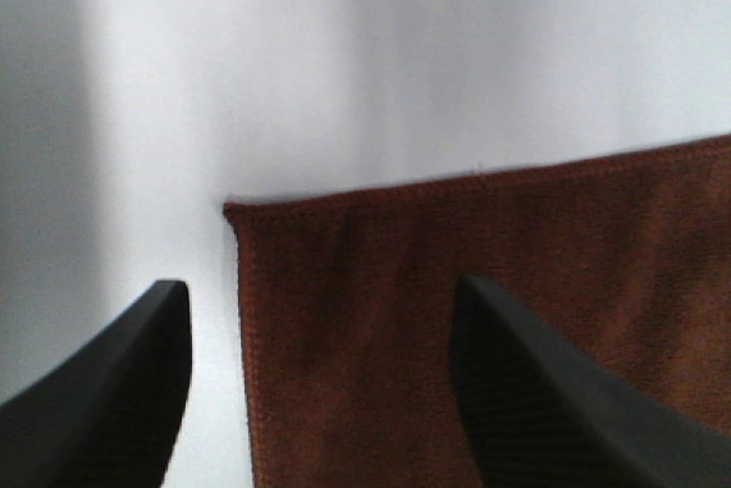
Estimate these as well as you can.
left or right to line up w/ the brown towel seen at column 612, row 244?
From what I can see, right.

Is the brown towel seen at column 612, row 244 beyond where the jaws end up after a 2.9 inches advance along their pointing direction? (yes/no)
No

